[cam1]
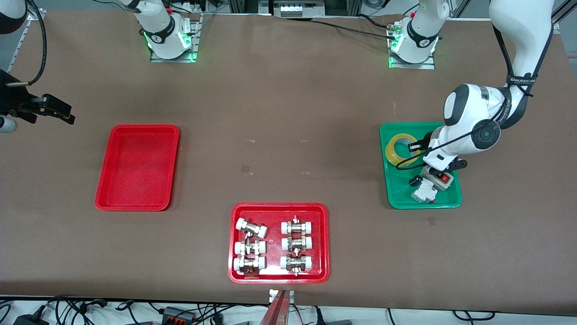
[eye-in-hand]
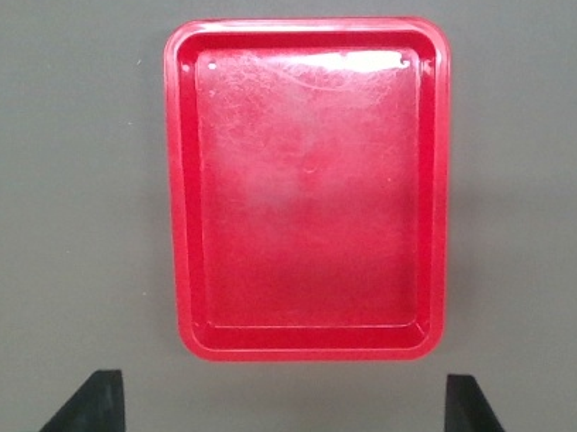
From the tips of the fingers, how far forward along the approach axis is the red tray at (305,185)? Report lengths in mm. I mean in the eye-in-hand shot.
The red tray at (305,185) lies ahead of the gripper tips, along the gripper axis, by 389 millimeters.
